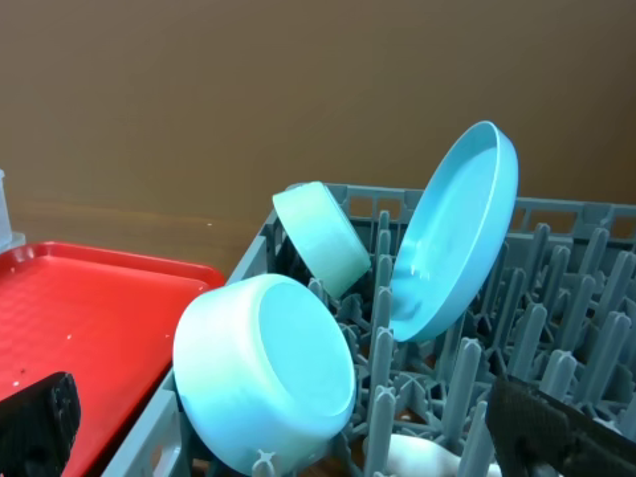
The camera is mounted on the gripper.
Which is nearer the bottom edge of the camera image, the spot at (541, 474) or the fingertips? the spot at (541, 474)
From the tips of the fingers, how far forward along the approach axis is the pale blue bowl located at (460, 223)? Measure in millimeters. 274mm
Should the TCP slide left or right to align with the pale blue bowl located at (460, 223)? right
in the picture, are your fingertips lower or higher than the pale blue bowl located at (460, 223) lower
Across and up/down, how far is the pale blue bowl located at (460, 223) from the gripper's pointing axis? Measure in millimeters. 152mm right, then 73mm down
